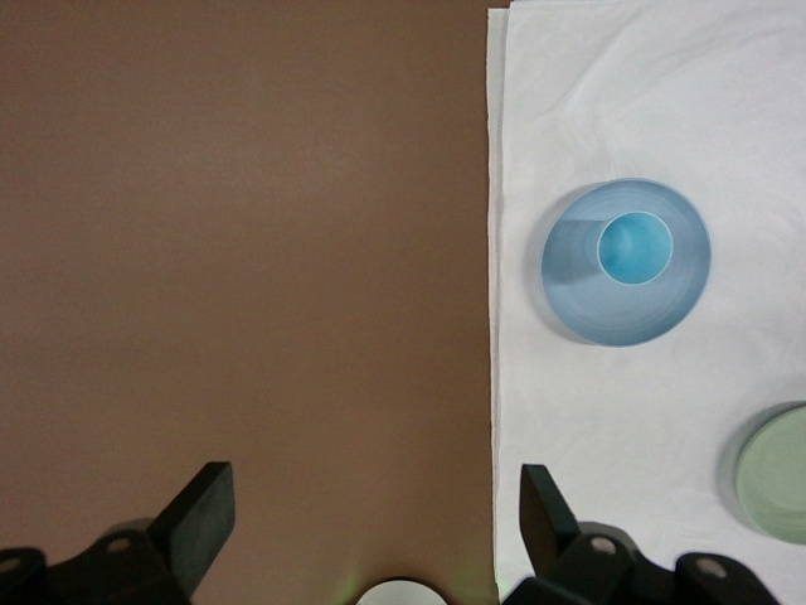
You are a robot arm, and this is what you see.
Query: Tell me how wide the blue plate seen at (611, 311) is.
A: 20 centimeters
B: 33 centimeters
C: 55 centimeters
D: 91 centimeters
Result: A
